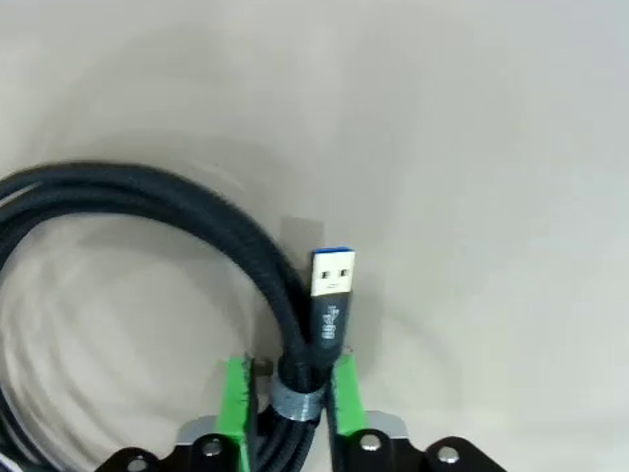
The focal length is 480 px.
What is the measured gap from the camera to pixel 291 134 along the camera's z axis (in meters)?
0.140

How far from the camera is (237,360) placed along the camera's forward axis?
14.5 centimetres

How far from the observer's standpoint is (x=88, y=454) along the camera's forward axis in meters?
0.168

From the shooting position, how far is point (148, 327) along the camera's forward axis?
6.06 inches

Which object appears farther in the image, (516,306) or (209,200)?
(516,306)

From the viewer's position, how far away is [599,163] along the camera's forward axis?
14.4 cm

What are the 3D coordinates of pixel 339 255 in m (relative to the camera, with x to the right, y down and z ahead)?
(0.007, 0.005, 0.129)

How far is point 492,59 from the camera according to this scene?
13.5 centimetres

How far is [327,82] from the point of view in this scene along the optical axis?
0.446ft

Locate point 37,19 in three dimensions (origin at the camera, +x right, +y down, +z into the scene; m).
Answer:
(-0.087, -0.071, 0.126)

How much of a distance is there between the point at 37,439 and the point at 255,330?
4.35 inches

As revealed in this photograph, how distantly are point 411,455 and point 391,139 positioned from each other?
3.46 inches

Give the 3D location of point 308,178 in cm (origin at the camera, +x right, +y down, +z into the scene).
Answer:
(-0.2, -1.7, 14.3)

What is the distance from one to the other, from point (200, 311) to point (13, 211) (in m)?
0.070

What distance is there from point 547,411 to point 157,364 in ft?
0.492

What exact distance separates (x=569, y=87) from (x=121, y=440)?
0.205 metres

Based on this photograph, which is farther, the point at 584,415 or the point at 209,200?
the point at 584,415

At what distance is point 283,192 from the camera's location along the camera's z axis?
5.67 inches

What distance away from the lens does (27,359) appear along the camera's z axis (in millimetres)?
156
